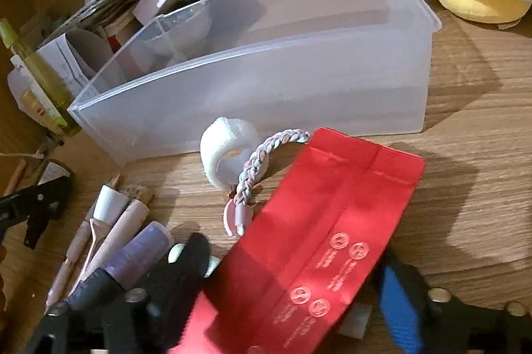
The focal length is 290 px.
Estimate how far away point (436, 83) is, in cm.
18.6
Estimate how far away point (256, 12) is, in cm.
25.8
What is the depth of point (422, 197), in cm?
13.7
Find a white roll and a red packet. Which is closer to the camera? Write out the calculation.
White roll: at (227, 135), depth ≈ 15.1 cm
Red packet: at (304, 257), depth ≈ 10.0 cm
Compare the depths: 10.0 < 15.1
Closer: red packet
